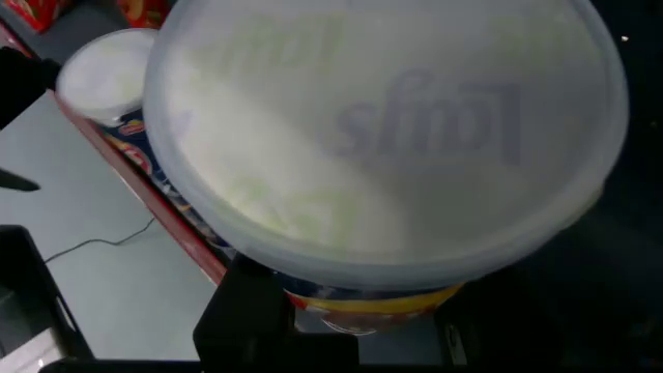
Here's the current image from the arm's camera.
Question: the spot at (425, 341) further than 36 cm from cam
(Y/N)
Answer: N

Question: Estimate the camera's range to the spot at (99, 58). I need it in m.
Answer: 0.196 m

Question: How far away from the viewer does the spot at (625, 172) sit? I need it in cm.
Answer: 30.4 cm

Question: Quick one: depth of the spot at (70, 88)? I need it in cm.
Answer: 19.0 cm

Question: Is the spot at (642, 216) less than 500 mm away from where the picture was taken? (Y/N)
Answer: Y

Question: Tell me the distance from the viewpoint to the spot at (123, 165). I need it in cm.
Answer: 42.8 cm

